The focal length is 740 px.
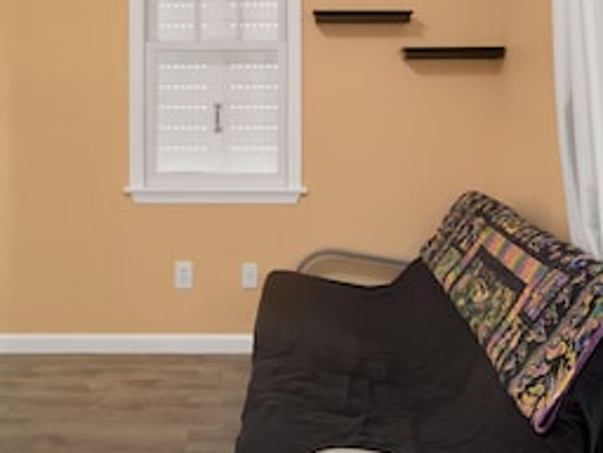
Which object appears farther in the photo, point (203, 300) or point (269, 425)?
point (203, 300)

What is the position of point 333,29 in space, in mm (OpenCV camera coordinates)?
(151, -910, 3308)

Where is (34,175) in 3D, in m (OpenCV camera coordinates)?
(-1.22, -0.25, 3.53)

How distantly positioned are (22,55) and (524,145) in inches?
89.9

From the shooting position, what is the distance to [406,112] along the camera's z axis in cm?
337

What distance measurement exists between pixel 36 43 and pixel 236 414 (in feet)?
6.16

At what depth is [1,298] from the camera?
11.9 feet

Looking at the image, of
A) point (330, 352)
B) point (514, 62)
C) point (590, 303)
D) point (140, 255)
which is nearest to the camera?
point (590, 303)

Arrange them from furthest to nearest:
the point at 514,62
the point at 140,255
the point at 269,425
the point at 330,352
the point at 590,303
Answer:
the point at 140,255
the point at 514,62
the point at 330,352
the point at 269,425
the point at 590,303

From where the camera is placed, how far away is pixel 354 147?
341 cm

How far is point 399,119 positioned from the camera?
3.38 m

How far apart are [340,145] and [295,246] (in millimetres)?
518

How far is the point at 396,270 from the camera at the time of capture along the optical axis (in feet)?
11.5

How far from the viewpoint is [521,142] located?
2.91 meters

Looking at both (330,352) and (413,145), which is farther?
(413,145)

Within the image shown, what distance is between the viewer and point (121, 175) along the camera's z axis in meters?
3.50

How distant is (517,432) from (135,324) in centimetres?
231

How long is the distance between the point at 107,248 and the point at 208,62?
98 cm

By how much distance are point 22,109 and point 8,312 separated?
0.94 m

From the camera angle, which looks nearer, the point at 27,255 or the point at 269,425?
the point at 269,425

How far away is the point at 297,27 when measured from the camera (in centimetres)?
332

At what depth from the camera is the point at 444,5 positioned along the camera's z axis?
10.7 feet

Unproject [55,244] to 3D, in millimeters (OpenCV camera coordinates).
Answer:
(-1122, 62, 3575)
